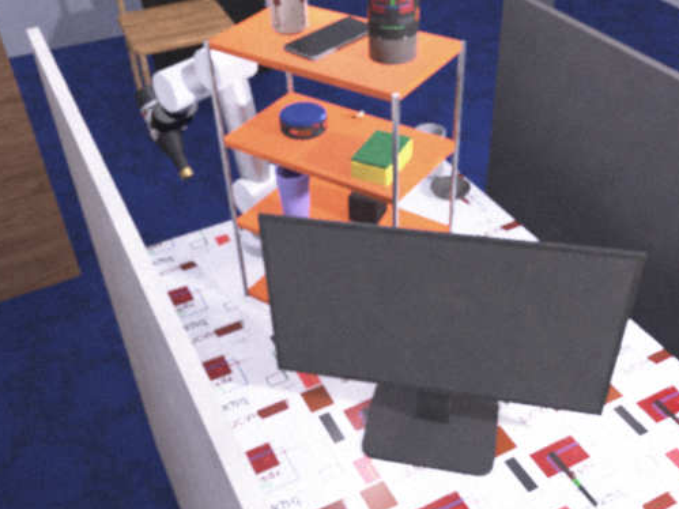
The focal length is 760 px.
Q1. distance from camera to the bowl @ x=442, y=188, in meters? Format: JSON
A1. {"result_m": 1.85}

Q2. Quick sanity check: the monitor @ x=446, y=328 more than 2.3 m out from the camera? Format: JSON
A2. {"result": false}

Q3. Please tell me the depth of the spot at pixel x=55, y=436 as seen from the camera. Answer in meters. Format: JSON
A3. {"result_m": 2.16}

